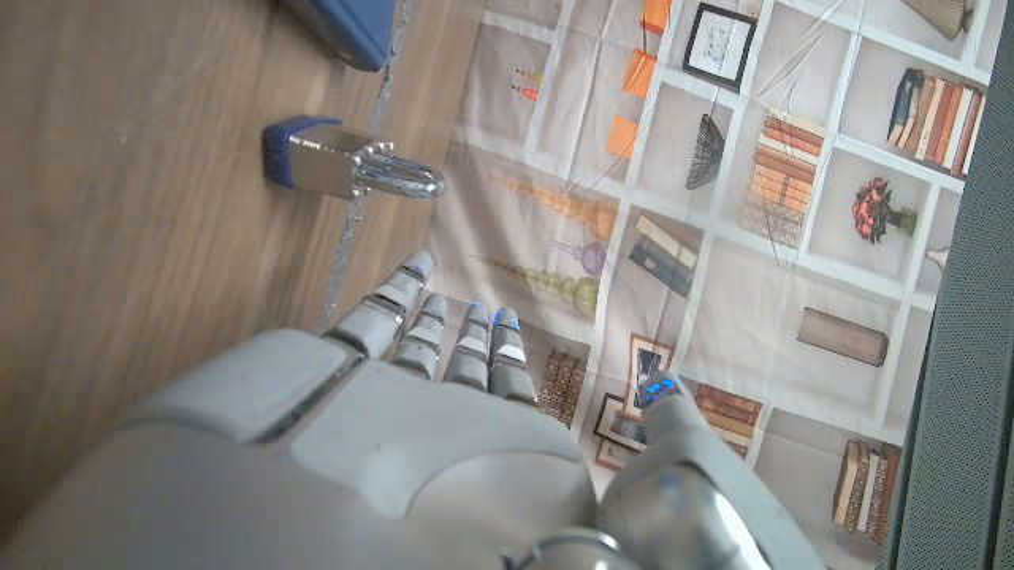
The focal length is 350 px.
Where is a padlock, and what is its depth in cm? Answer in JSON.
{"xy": [344, 163], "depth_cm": 16.0}
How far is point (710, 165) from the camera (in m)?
0.55
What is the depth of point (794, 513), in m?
0.57
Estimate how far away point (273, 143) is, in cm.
15.6
